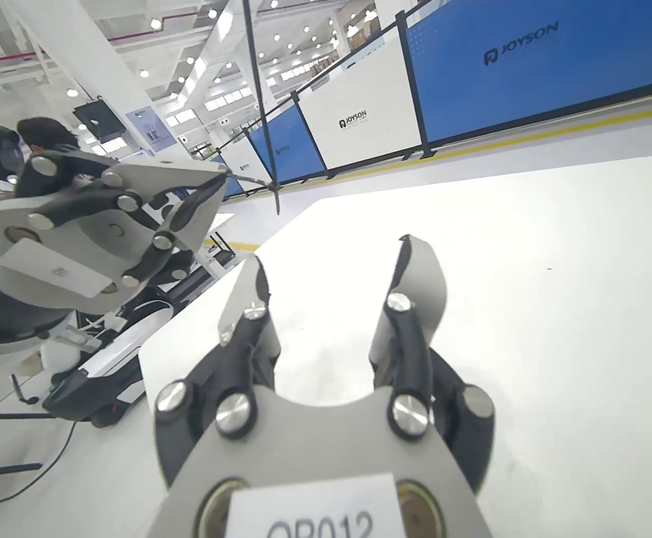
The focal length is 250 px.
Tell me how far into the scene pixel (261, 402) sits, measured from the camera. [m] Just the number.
0.06
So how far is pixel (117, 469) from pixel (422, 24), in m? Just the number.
3.42
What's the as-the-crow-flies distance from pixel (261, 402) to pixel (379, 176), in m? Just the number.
2.67
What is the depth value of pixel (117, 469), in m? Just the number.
1.11
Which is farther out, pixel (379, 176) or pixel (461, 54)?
pixel (379, 176)
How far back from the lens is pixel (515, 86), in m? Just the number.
1.70
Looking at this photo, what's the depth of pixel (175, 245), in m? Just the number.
0.12
